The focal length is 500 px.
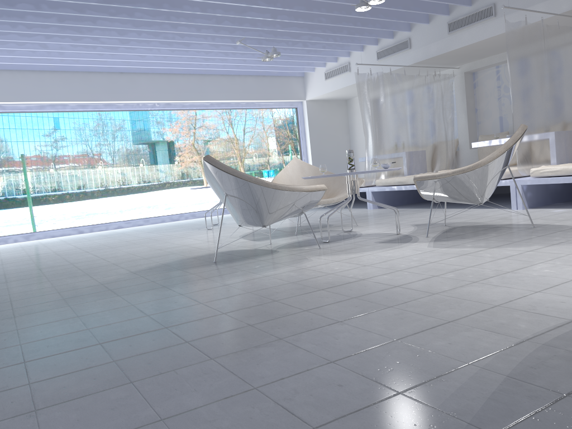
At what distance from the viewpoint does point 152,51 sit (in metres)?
6.97

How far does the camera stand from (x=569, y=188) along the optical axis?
5.28 meters

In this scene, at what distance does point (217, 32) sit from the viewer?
634 centimetres

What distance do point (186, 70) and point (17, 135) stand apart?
10.5 feet

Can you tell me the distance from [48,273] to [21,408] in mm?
2666

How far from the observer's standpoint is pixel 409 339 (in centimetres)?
155

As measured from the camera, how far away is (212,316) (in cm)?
206

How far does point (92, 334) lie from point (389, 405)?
1.30 meters

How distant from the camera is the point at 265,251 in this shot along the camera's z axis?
12.4 feet

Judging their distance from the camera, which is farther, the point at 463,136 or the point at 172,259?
the point at 463,136

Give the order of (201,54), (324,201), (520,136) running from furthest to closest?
(201,54) > (324,201) > (520,136)

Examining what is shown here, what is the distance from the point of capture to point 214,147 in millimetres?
10521

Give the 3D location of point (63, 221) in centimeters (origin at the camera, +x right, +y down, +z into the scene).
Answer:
(-405, 13, 903)

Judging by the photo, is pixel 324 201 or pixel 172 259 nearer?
pixel 172 259

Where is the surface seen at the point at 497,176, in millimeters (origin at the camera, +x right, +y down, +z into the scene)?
(1520, -271, 3561)

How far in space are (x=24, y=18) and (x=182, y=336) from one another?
191 inches

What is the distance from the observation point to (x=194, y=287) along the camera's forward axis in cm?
268

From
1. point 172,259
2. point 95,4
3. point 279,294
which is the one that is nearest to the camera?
point 279,294

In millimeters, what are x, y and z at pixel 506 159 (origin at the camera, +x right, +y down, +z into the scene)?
(1568, -390, 3515)

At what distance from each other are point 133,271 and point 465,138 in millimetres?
5980

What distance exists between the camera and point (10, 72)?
7.02 metres

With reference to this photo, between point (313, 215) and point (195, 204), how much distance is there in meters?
4.29

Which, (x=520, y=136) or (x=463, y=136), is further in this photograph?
(x=463, y=136)
